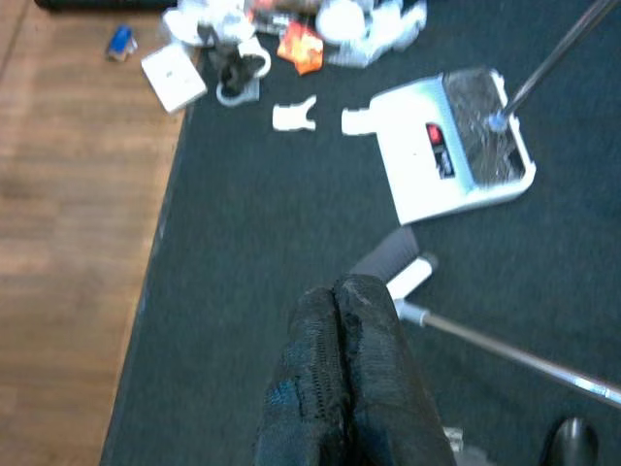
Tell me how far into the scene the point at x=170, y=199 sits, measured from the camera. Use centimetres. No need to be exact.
Roughly 83 centimetres.
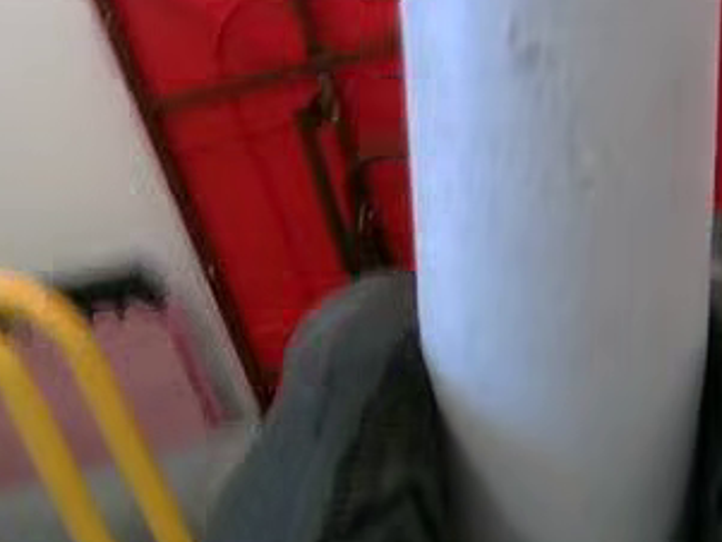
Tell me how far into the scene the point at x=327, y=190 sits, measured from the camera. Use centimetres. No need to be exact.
Roughly 110 centimetres.
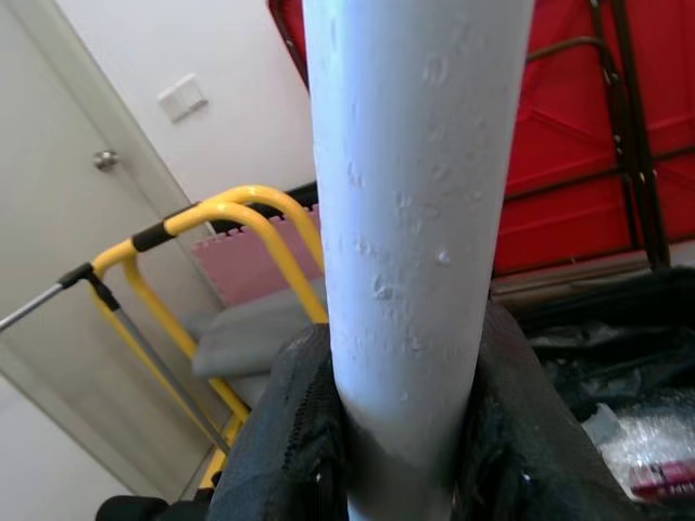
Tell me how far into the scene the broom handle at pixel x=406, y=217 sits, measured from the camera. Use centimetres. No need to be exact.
Roughly 6 centimetres.
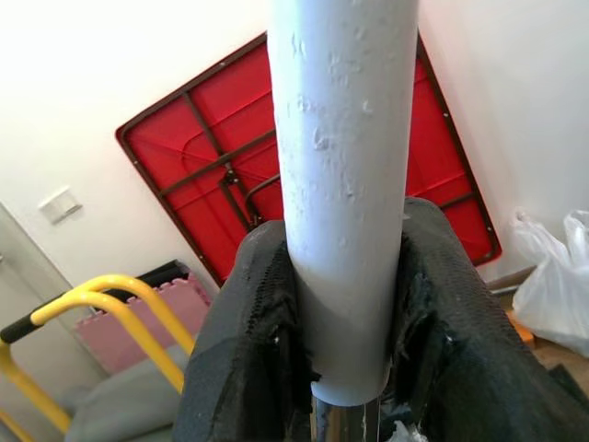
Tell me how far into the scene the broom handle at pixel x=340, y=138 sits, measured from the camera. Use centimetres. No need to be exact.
Roughly 6 centimetres.
